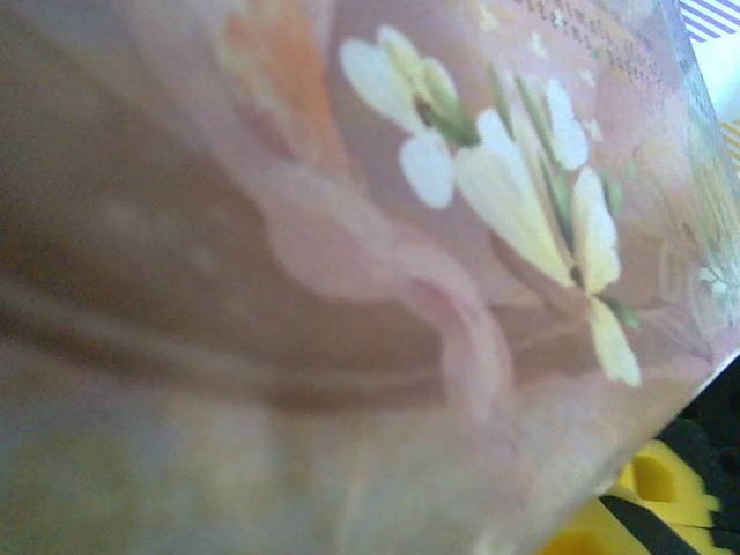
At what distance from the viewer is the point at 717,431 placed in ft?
0.42

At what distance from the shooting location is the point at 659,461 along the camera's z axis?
0.378 ft

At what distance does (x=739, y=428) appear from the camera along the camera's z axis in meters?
0.12

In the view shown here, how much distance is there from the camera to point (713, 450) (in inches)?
4.79

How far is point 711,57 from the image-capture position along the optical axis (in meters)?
0.49
